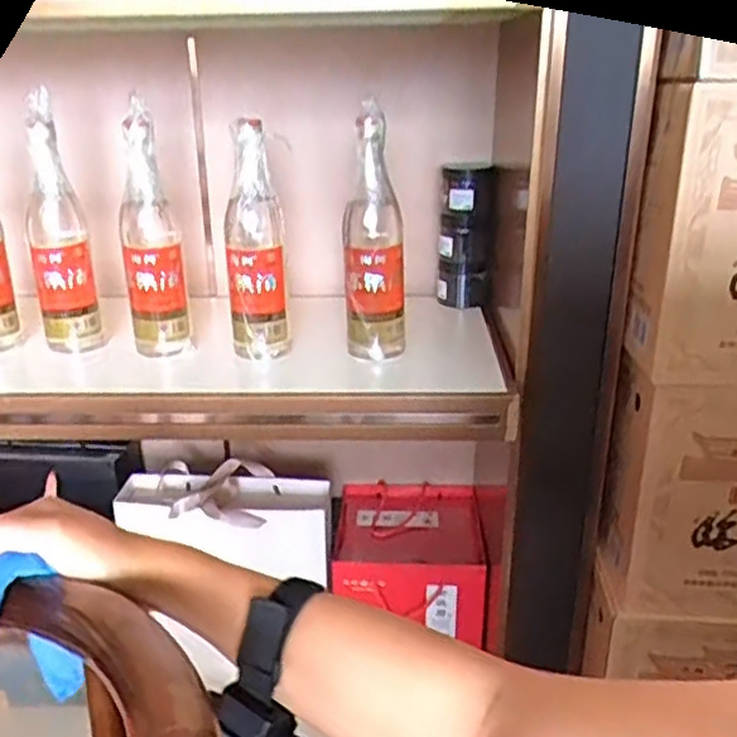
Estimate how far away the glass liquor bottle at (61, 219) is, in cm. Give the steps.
Opposite edges: (30, 92), (80, 352)
True size ≈ 29.9 cm
Size in the image = sqrt((80 - 30)^2 + (352 - 92)^2) = 265 px
Focal length ≈ 750 px
Depth = focal length * true size / size in the image = 750 * 29.9 / 265 = 84.6 cm
